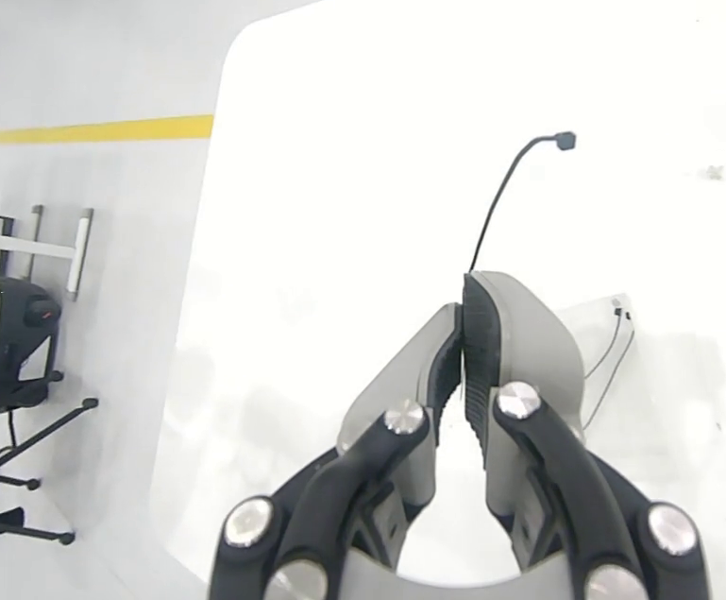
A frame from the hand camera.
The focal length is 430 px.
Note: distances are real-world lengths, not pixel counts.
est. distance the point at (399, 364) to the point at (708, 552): 22 cm
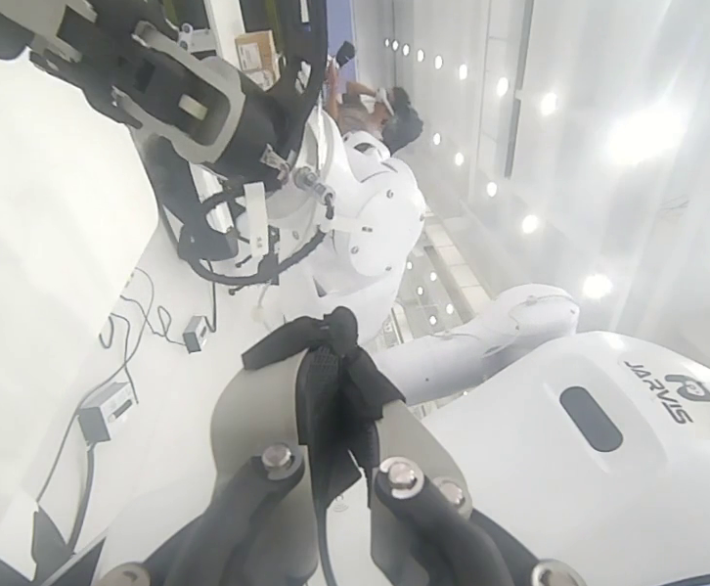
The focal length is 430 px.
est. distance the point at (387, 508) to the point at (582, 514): 29 cm
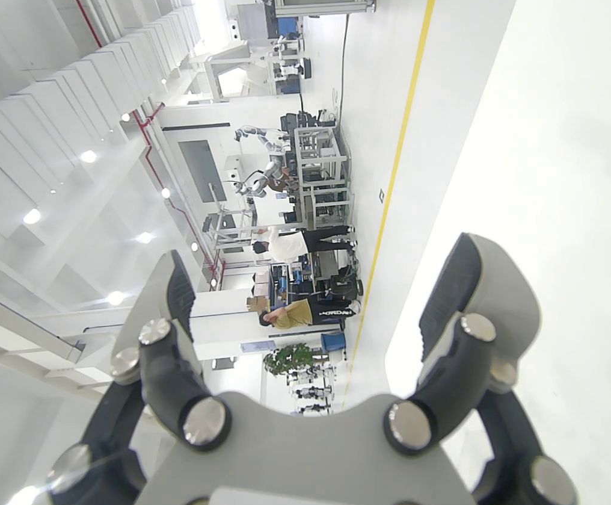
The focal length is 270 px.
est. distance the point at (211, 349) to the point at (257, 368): 205 cm
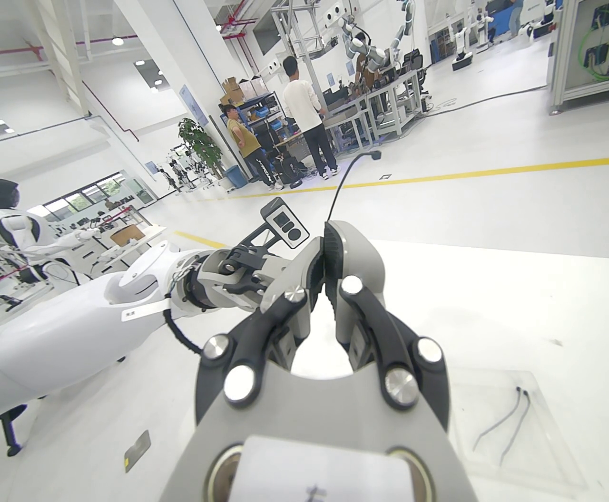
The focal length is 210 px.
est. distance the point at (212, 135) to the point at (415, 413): 608 cm
